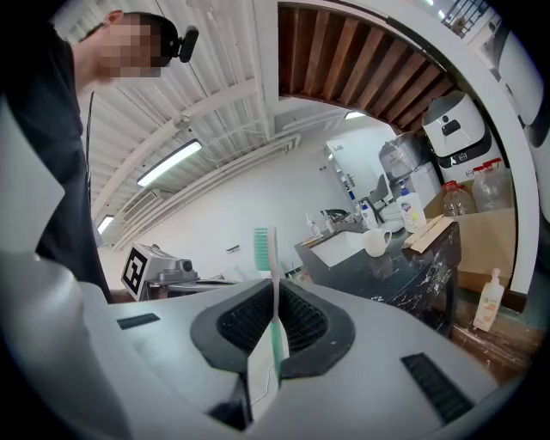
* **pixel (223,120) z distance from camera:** 1.7 m
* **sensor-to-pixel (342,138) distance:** 2.8 m
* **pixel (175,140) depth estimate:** 1.5 m
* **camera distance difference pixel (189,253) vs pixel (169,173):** 0.6 m
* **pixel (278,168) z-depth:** 2.8 m
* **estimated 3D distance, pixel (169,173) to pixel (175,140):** 0.8 m
